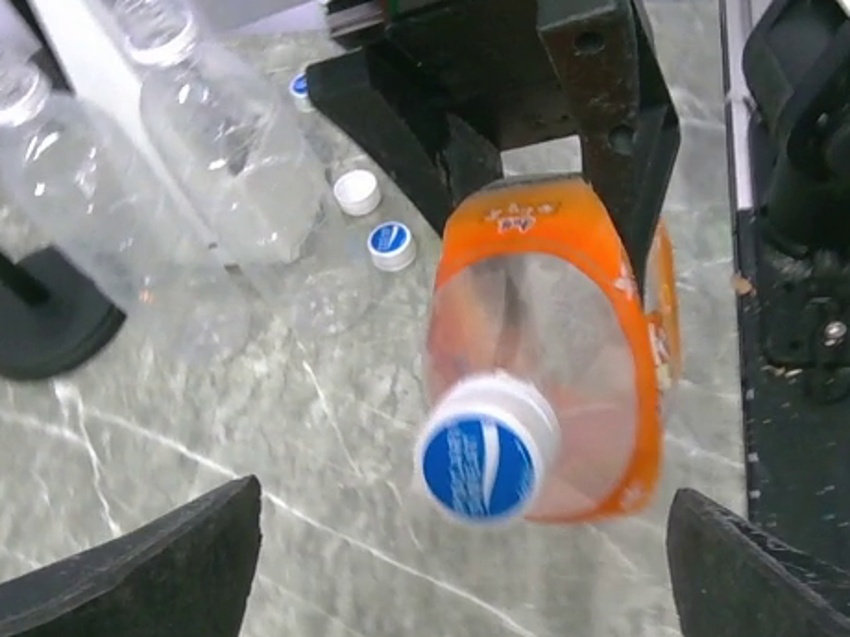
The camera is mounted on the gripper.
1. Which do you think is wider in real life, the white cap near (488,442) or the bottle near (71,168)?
the bottle
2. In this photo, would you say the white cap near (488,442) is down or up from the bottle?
down
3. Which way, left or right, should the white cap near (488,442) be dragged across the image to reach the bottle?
left
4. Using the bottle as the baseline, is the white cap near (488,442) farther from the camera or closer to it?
closer
